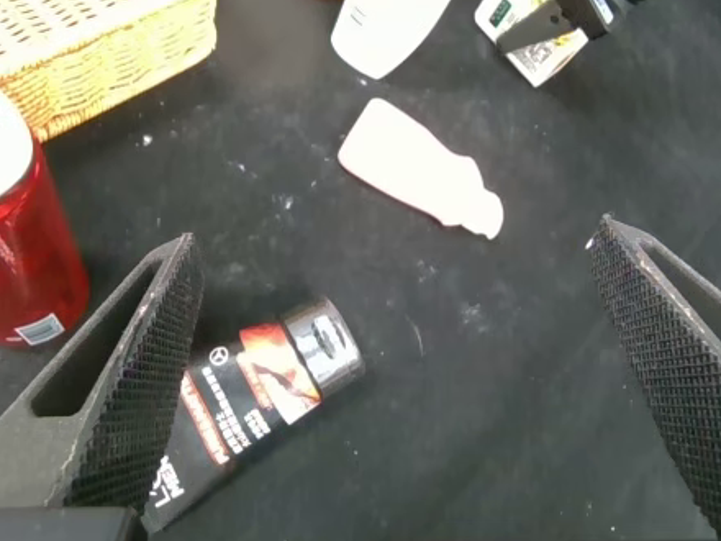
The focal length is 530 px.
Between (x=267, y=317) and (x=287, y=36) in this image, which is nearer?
(x=267, y=317)

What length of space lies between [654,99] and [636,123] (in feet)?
0.141

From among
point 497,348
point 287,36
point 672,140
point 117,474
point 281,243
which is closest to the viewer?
point 117,474

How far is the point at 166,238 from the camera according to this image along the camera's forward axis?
0.970ft

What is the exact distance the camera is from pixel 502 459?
317mm

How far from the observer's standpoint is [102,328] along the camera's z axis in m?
0.086

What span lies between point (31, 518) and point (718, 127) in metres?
0.597

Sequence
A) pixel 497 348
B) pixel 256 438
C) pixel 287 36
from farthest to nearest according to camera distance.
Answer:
pixel 287 36 > pixel 497 348 > pixel 256 438

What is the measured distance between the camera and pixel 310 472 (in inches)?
11.02

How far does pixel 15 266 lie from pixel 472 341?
0.253 m

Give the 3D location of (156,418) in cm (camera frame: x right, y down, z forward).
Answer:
(-3.5, 2.6, 9.1)

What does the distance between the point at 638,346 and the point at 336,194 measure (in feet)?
0.837

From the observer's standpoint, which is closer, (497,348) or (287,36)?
(497,348)

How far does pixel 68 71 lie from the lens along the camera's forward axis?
0.265m

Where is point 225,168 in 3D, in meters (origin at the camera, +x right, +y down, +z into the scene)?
(-0.083, -0.063, 0.323)

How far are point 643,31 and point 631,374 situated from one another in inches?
13.65

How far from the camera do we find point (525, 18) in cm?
39.4

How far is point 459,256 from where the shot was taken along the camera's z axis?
357 mm

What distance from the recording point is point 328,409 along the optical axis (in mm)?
294

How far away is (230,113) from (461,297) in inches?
7.51

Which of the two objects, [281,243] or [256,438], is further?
[281,243]

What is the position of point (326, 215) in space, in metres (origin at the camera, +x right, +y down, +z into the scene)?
(-0.021, -0.035, 0.335)

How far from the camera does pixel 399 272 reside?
1.108 feet
